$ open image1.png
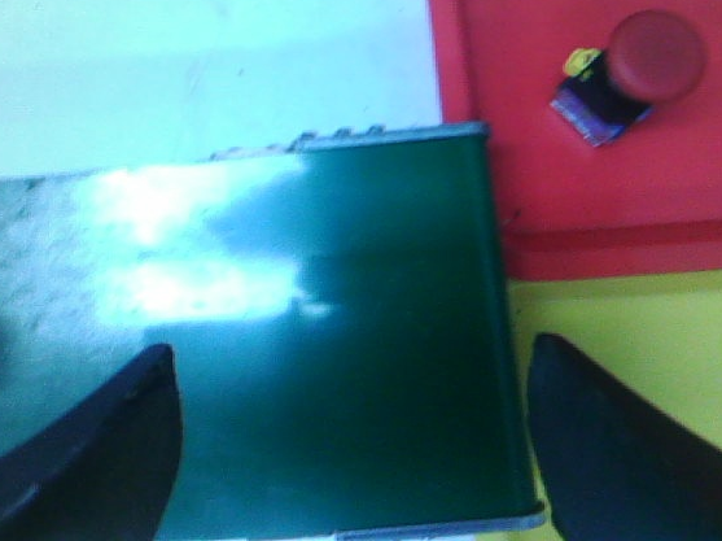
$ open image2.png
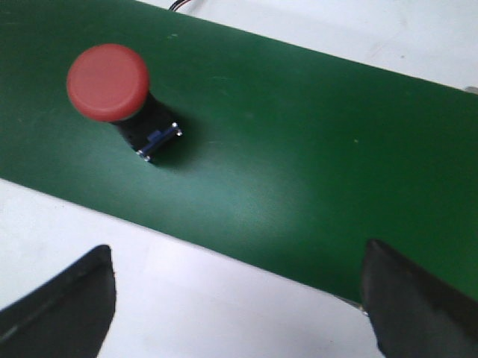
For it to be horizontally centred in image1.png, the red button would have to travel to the left.
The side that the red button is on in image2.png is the left.
